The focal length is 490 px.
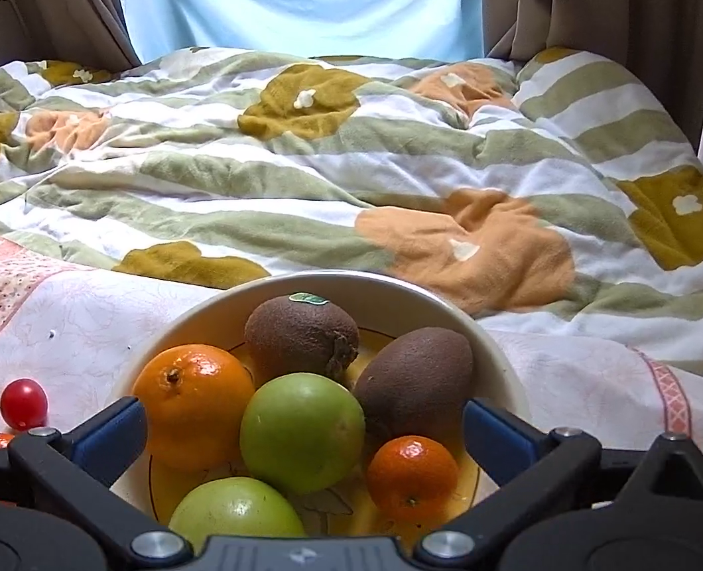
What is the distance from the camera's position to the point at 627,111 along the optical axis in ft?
2.52

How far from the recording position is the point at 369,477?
19.3cm

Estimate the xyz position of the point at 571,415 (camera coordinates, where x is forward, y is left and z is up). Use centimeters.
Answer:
(23.9, -11.8, -6.8)

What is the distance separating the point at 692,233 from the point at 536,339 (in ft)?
1.54

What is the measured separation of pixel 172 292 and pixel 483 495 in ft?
0.83

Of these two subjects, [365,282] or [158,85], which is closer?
[365,282]

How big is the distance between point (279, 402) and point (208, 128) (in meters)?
0.82

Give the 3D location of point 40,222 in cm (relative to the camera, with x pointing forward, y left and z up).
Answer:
(78.9, 57.6, 11.9)

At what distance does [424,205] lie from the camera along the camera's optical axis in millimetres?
695

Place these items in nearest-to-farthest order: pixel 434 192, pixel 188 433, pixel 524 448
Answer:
pixel 524 448 → pixel 188 433 → pixel 434 192

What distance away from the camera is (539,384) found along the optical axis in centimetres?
25.6

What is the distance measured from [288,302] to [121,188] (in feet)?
2.28

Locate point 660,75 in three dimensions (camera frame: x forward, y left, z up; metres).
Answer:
(0.982, -0.789, 0.515)

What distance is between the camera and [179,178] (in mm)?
786

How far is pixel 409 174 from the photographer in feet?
2.34

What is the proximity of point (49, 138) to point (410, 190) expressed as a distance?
83.1cm

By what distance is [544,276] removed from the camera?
22.02 inches

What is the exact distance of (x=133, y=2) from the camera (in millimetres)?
1359

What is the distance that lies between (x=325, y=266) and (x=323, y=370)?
37.8cm

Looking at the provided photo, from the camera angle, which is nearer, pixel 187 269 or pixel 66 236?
pixel 187 269

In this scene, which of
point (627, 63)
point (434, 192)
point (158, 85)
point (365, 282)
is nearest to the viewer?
point (365, 282)

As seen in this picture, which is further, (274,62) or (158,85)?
(158,85)

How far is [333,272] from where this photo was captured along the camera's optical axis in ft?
0.92
